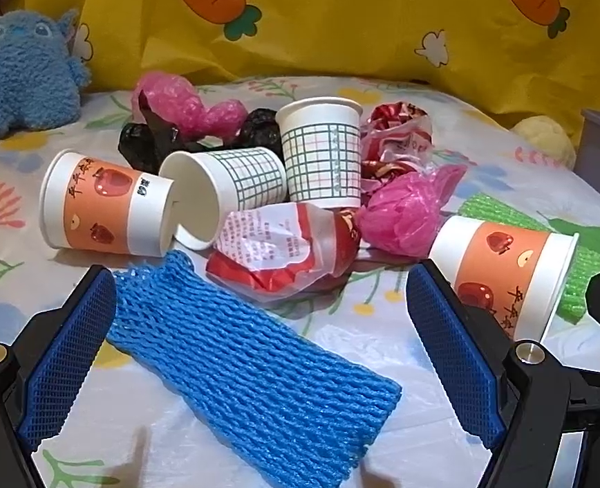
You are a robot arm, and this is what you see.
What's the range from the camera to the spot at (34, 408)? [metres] 0.065 metres
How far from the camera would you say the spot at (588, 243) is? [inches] 12.1 inches
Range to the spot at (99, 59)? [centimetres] 48.7 centimetres
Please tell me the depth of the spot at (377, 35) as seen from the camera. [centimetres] 54.0 centimetres
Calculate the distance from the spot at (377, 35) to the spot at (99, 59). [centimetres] 39.8 centimetres
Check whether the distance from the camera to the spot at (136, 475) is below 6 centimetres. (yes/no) No
